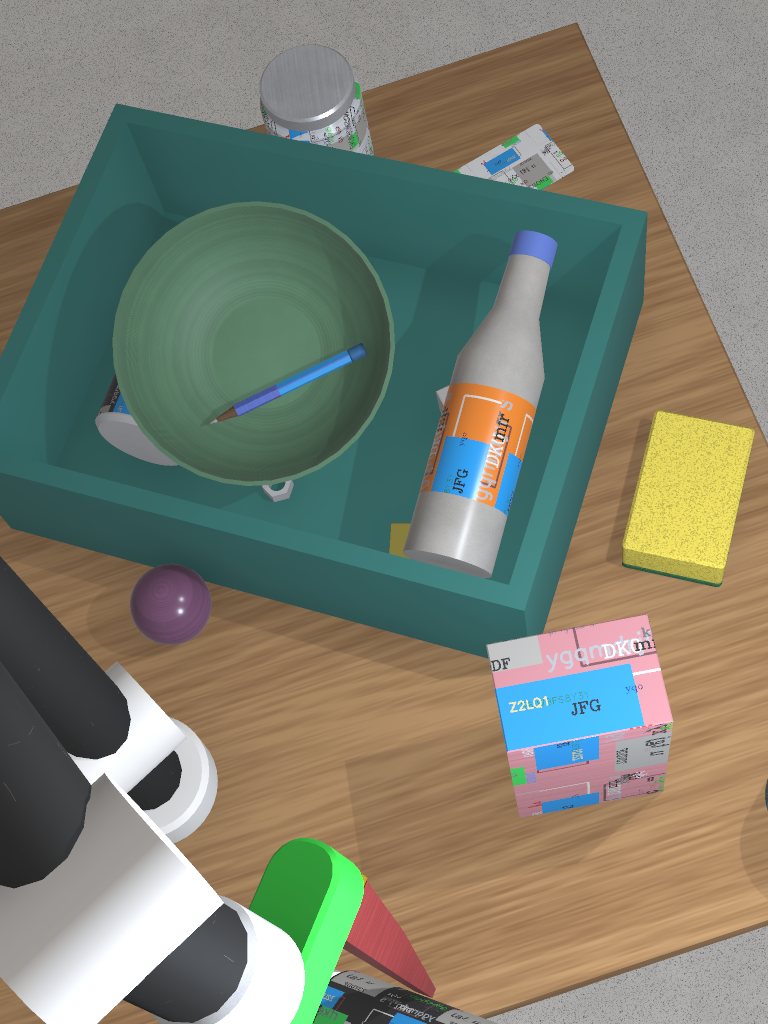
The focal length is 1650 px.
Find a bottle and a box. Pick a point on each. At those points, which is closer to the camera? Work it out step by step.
Bottle: pixel (485, 423), depth ≈ 106.5 cm
Box: pixel (582, 714), depth ≈ 94.6 cm
Comparison: 94.6 < 106.5
Answer: box
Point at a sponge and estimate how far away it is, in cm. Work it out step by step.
Position in the image: (687, 498)
Edge pixels: (669, 576), (703, 419)
Size in the image = √((703 − 669)² + (576 − 419)²) = 161 px
Physical size ≈ 11.2 cm
Distance from the camera = focal length × physical size ÷ size in the image = 1650 × 11.2 ÷ 161 = 114.8 cm
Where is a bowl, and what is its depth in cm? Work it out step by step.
Position in the image: (248, 336)
Edge pixels: (190, 470), (316, 217)
Size in the image = √((316 − 190)² + (470 − 217)²) = 283 px
Physical size ≈ 19.1 cm
Distance from the camera = focal length × physical size ÷ size in the image = 1650 × 19.1 ÷ 283 = 111.4 cm
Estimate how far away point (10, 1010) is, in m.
1.083
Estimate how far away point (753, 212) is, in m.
2.345
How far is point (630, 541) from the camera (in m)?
1.121
